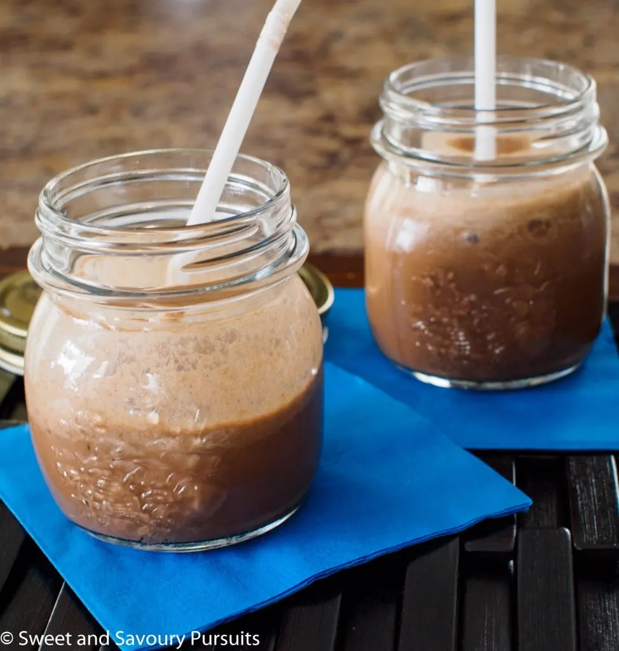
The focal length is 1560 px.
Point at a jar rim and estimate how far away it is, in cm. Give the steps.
Position in the image: (157, 228)
Endpoints: (40, 231), (300, 226)
Size in the image = sqrt((300 - 40)^2 + (231 - 226)^2) = 260 px
True size ≈ 6.9 cm
Distance = focal length * true size / size in the image = 1560 * 6.9 / 260 = 41.4 cm
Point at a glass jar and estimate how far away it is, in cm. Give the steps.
Position in the image: (174, 351)
Endpoints: (155, 153), (190, 547)
Size in the image = sqrt((190 - 155)^2 + (547 - 153)^2) = 396 px
True size ≈ 10.5 cm
Distance = focal length * true size / size in the image = 1560 * 10.5 / 396 = 41.4 cm
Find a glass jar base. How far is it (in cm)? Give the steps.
Position in the image: (193, 545)
Endpoints: (80, 527), (297, 510)
Size in the image = sqrt((297 - 80)^2 + (527 - 510)^2) = 218 px
True size ≈ 5.9 cm
Distance = focal length * true size / size in the image = 1560 * 5.9 / 218 = 42.2 cm
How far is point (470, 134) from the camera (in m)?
0.481
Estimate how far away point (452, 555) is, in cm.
42.0
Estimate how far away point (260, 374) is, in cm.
40.9
